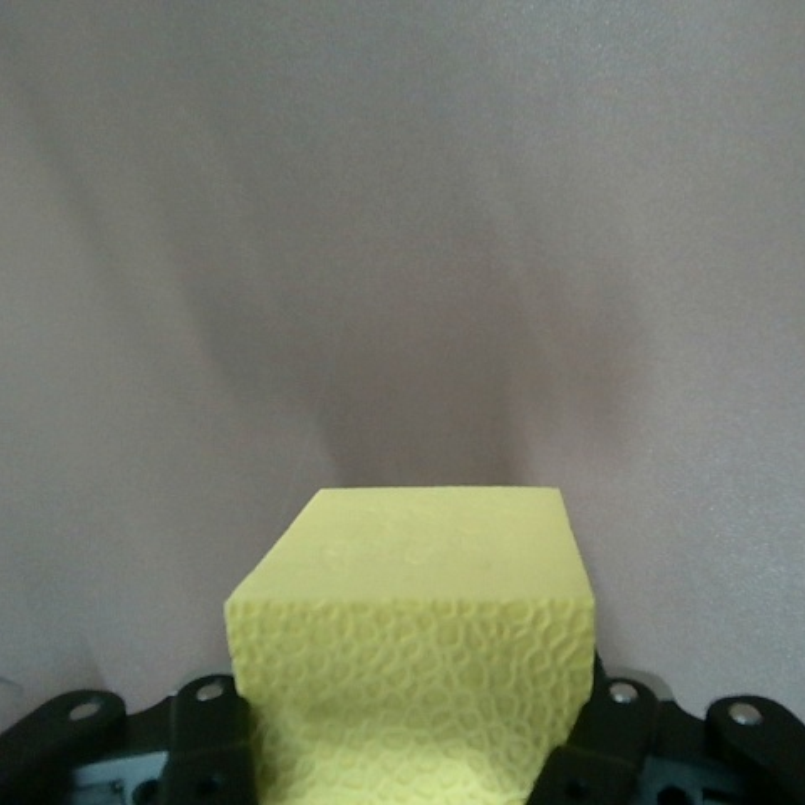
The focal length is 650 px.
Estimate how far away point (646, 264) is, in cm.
19.6
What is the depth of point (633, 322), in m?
0.200
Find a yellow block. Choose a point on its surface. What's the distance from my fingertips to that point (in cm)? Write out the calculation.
Where the fingertips would meet: at (434, 655), depth ≈ 16.4 cm
Yellow block: at (411, 641), depth ≈ 10.5 cm
Forward = object depth − fingertip depth = 10.5 − 16.4 = -5.9 cm
Right of the fingertips ≈ 0.0 cm
Down from the fingertips ≈ -2.5 cm
Total distance = √(forward² + right² + down²) = √((-5.9)² + 0.0² + (-2.5)²) = 6.4 cm
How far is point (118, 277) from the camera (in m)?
0.232
